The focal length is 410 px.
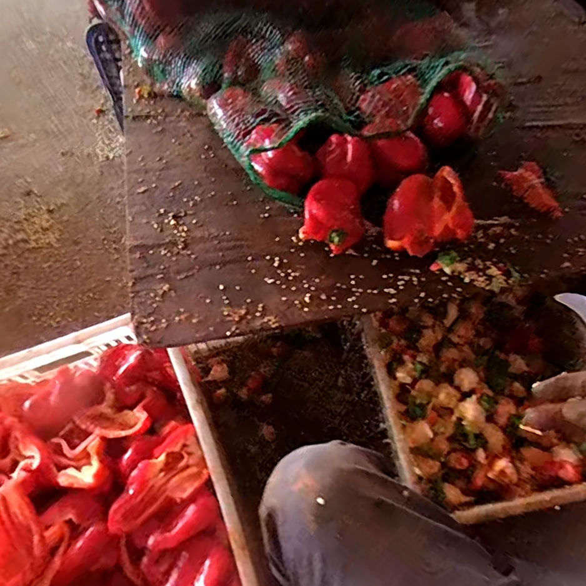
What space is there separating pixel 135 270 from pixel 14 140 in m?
0.944

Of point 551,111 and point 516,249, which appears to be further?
point 551,111

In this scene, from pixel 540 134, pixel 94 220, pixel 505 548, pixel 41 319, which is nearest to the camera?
pixel 505 548

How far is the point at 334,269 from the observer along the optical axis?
0.600 metres

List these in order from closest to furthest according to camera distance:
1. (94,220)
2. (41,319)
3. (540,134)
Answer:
(540,134), (41,319), (94,220)

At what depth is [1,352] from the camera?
0.872 metres

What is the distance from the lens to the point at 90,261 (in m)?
1.015

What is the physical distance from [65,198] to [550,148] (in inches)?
45.55

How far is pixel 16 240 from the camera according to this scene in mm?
1029

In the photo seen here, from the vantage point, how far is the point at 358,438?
84.9 cm

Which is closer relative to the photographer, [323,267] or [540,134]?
[323,267]

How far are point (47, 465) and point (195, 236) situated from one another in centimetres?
36.4

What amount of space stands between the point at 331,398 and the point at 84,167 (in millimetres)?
920

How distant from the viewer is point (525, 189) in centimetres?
70.0

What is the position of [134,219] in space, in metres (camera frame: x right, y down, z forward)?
(-0.238, -0.110, 0.614)

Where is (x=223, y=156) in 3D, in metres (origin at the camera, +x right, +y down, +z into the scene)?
(-0.116, -0.228, 0.685)

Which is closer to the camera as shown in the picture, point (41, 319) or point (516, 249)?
point (516, 249)

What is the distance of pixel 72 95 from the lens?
1.290 meters

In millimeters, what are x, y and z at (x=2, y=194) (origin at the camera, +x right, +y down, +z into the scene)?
(-773, -262, 1094)

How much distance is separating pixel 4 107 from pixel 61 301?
0.747m

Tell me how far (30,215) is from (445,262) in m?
1.030

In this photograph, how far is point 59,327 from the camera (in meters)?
0.914

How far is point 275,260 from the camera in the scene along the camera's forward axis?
0.602 meters
